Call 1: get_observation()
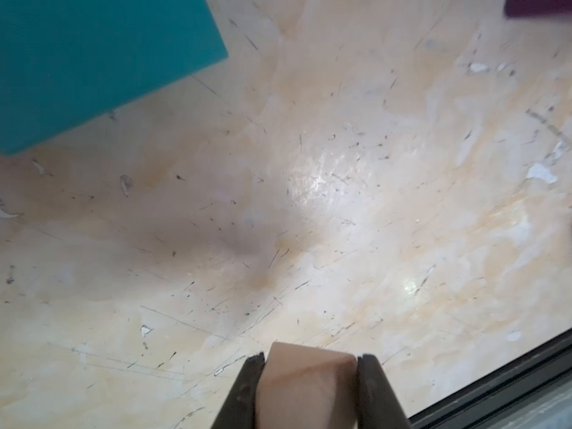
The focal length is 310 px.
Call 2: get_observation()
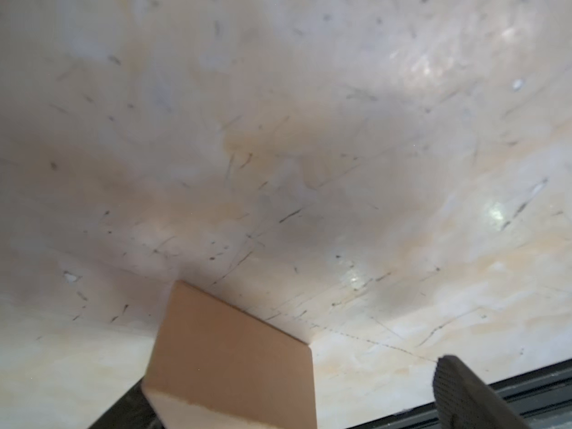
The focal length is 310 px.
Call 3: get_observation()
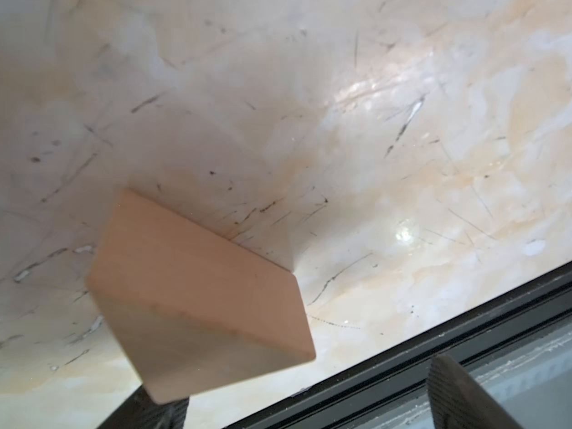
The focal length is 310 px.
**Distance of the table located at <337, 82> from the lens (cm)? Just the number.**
7.2

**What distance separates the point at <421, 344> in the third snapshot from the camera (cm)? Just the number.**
15.3

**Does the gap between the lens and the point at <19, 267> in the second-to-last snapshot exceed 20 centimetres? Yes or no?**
no

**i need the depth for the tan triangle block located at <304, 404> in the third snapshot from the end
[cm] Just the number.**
8.0

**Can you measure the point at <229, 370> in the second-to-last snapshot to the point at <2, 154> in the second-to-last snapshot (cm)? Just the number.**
7.3

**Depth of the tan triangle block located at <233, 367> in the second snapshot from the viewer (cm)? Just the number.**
9.1

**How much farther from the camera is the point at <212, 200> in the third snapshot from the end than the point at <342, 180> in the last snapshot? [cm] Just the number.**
2.2

